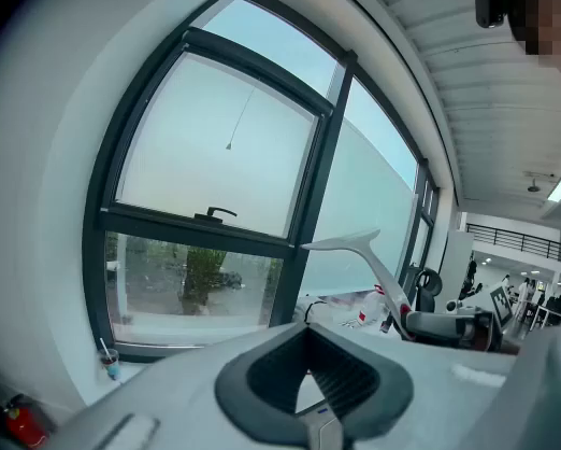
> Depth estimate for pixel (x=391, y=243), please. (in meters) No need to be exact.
1.47m
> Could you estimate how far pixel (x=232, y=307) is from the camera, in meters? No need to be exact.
0.81m
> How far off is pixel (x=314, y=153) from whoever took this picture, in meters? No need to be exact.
0.82m
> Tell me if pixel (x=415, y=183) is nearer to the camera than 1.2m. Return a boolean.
false
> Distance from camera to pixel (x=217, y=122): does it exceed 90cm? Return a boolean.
false
